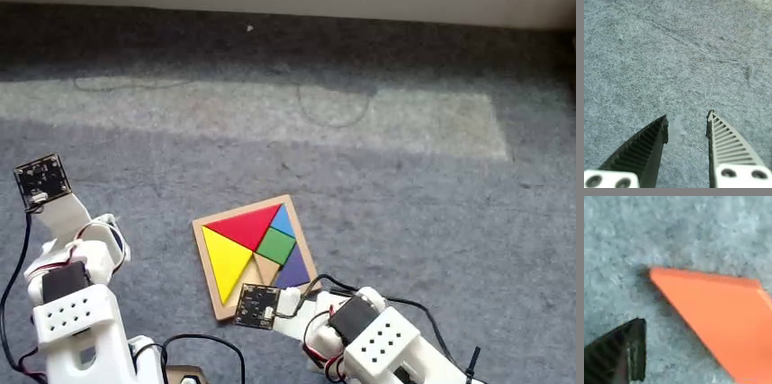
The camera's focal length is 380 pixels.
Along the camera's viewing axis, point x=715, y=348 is 0.12 m out.
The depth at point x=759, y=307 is 0.12 m.
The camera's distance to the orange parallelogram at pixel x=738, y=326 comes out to 0.12 m.
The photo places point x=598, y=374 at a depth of 0.10 m.
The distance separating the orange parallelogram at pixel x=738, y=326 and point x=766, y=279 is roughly 0.02 m.
